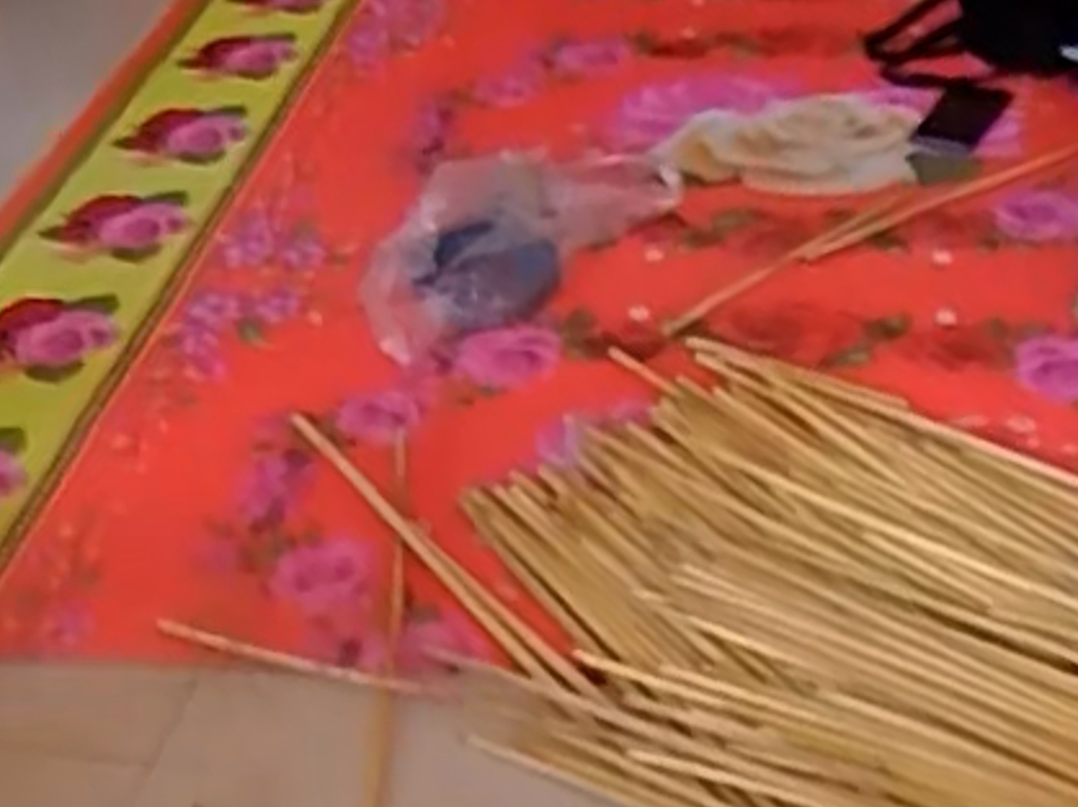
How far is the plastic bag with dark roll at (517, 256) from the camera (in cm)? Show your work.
Edge pixels: (392, 357), (643, 161)
True span: about 32.4 cm
Apparent span = sqrt((643 - 392)^2 + (357 - 161)^2) = 318 px
Focal length: about 1490 px
Depth = focal length * true span / apparent span = 1490 * 32.4 / 318 = 151.8 cm
